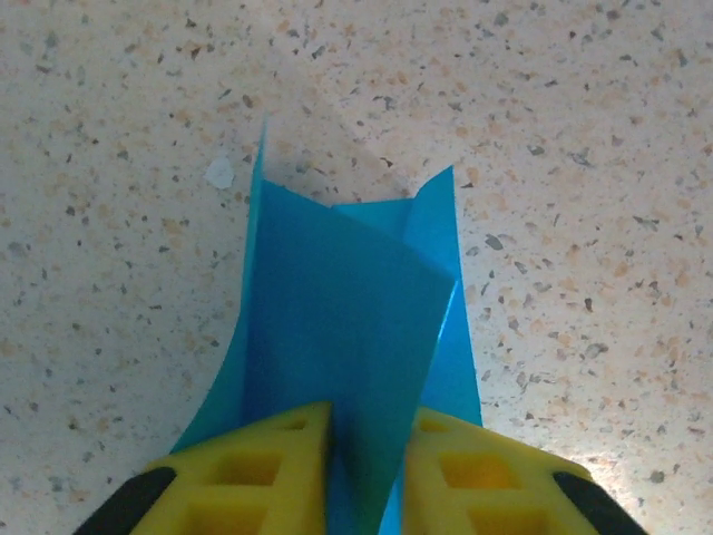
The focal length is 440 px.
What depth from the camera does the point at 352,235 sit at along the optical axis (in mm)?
84

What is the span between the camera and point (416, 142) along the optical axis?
0.112 metres

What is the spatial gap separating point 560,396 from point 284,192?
8.8 cm

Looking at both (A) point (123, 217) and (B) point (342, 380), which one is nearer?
(B) point (342, 380)

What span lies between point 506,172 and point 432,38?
1.56 inches

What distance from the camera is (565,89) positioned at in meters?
0.112

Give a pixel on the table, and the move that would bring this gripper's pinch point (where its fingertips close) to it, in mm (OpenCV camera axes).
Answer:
(579,167), offset (57, -60, 19)

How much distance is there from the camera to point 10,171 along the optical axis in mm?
112

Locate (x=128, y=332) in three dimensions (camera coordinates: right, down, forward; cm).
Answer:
(-5.9, 1.7, 11.2)

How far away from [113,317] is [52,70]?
0.066 meters

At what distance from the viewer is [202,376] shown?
11.2 cm

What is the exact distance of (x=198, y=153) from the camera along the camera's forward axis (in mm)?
112

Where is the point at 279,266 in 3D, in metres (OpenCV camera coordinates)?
(-0.018, 0.000, 0.102)

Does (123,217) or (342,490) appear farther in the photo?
(123,217)

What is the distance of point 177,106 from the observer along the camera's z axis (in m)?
0.112

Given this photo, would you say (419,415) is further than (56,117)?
No

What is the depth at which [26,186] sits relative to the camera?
112mm

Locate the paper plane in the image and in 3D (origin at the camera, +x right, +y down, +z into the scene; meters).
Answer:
[333,323], at (-0.005, 0.012, 0.089)

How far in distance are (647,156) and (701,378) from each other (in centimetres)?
5.9
